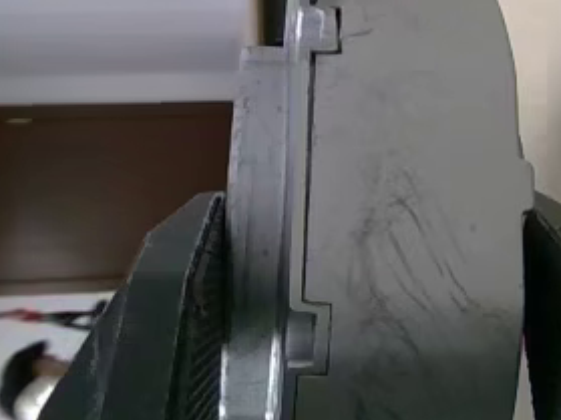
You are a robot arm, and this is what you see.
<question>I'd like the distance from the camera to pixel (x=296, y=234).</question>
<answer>about 8.3 centimeters</answer>
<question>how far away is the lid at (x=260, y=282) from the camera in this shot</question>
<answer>about 9.1 centimeters</answer>
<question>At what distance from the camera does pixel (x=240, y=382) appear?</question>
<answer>about 9.5 centimeters</answer>
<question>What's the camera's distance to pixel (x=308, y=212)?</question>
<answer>about 8.4 centimeters</answer>
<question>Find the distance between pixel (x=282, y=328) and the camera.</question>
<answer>about 8.6 centimeters</answer>
